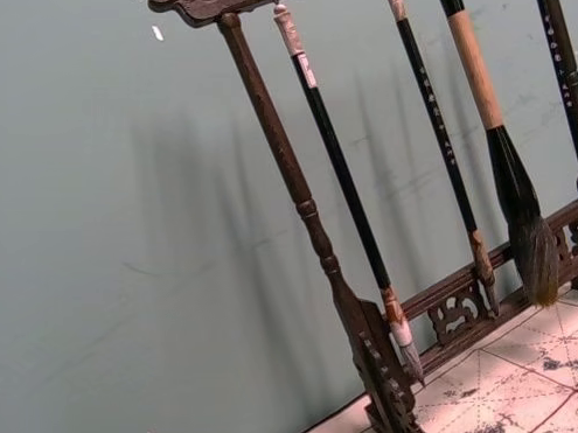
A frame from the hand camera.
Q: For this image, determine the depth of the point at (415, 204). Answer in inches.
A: 23.1 inches.
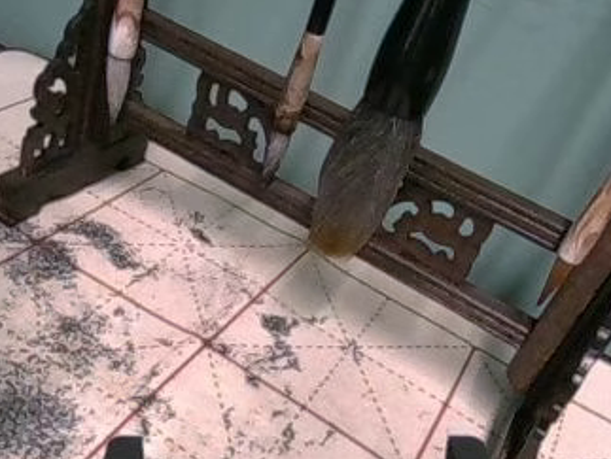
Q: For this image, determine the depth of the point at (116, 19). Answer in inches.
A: 12.2 inches.
